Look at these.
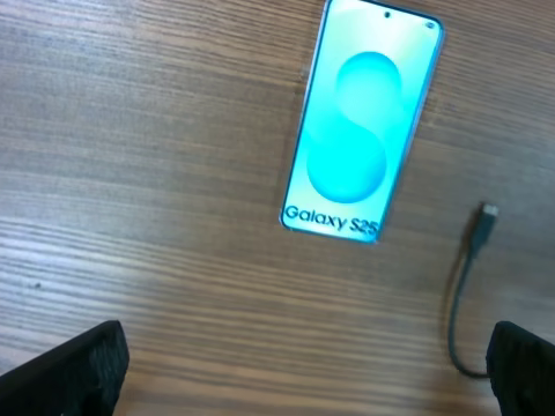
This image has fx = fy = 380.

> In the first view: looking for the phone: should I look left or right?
Right.
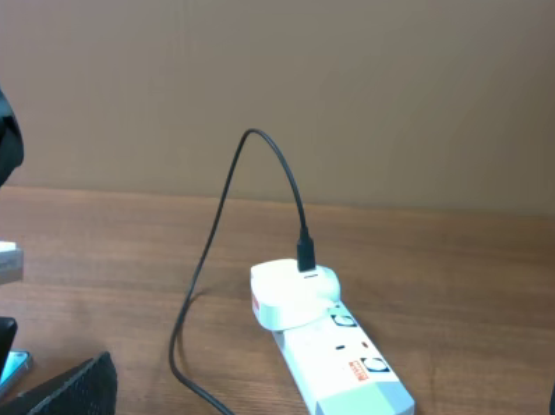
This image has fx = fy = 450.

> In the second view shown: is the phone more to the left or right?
Left.
